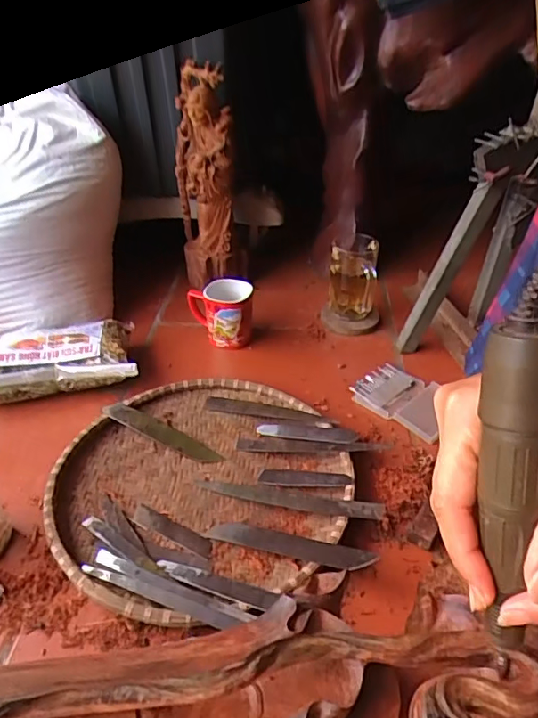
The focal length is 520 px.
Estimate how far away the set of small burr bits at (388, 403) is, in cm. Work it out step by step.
Endpoints: (349, 387), (438, 437)
Actual span ≈ 14.4 cm
Apparent span = √((438 − 349)² + (437 − 387)²) = 102 px
Depth = focal length × actual span / apparent span = 520 × 14.4 / 102 = 73.4 cm
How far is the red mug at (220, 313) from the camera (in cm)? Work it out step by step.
Endpoints: (220, 278), (221, 348)
Actual span ≈ 11.4 cm
Apparent span = √((221 − 220)² + (348 − 278)²) = 70 px
Depth = focal length × actual span / apparent span = 520 × 11.4 / 70 = 84.7 cm
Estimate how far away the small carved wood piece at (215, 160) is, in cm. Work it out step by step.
Endpoints: (190, 58), (213, 280)
Actual span ≈ 40.2 cm
Apparent span = √((213 − 190)² + (280 − 58)²) = 223 px
Depth = focal length × actual span / apparent span = 520 × 40.2 / 223 = 93.7 cm
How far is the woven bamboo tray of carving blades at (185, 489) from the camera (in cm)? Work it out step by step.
Endpoints: (41, 504), (370, 504)
Actual span ≈ 38.3 cm
Apparent span = 370 − 41 = 329 px
Depth = focal length × actual span / apparent span = 520 × 38.3 / 329 = 60.5 cm
